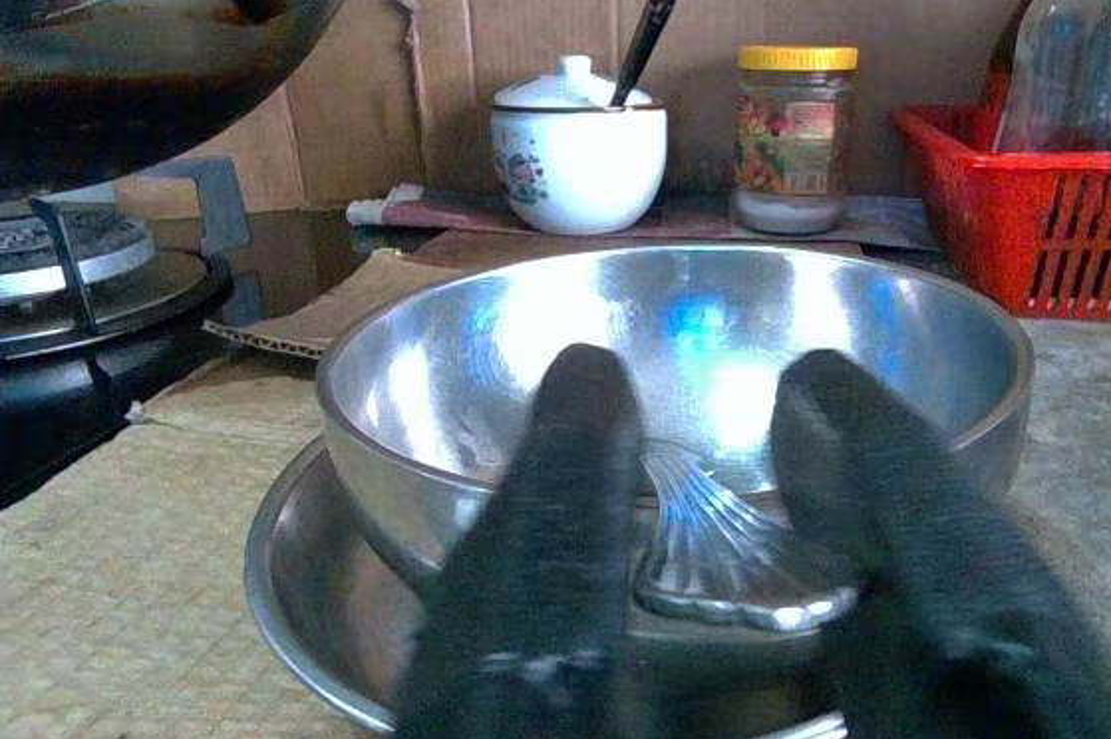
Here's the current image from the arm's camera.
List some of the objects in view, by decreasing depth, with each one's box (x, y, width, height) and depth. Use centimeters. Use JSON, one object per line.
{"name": "glass jar", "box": [733, 46, 126, 188], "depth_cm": 48.6}
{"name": "white enamel pot", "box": [491, 56, 177, 178], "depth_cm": 48.6}
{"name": "brown cardboard sheet", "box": [205, 248, 256, 110], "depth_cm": 34.0}
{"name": "black gas stove", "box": [0, 207, 425, 302], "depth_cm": 32.3}
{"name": "stainless steel bowl", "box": [318, 244, 714, 338], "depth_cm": 19.0}

